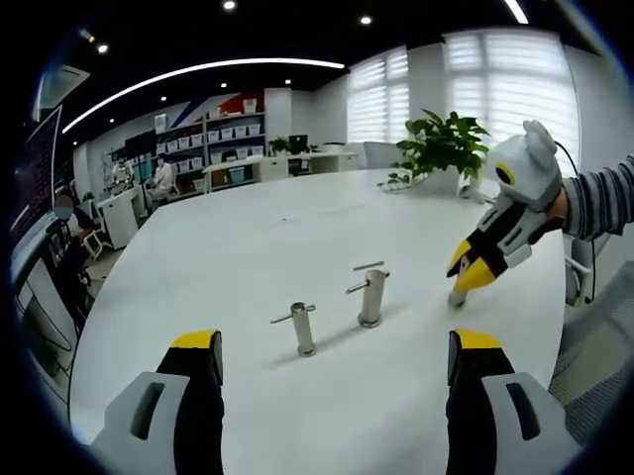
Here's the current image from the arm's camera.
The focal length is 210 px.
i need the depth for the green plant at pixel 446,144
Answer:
662 millimeters.
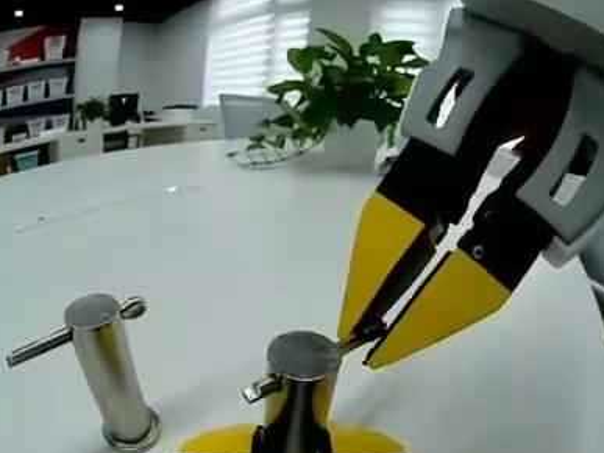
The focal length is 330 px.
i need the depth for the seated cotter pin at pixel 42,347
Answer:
71 millimeters.
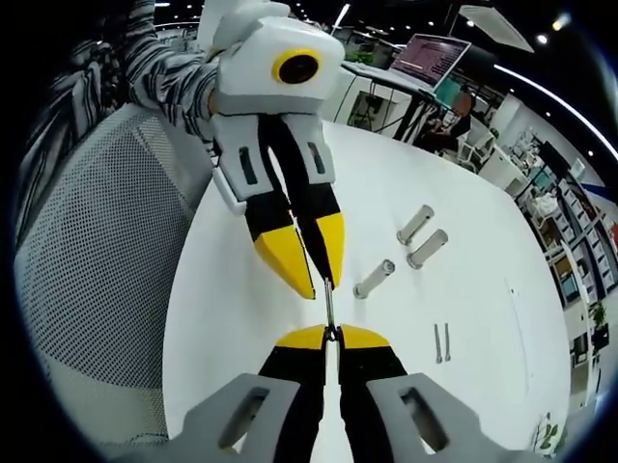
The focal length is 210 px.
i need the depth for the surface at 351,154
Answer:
394 millimeters.
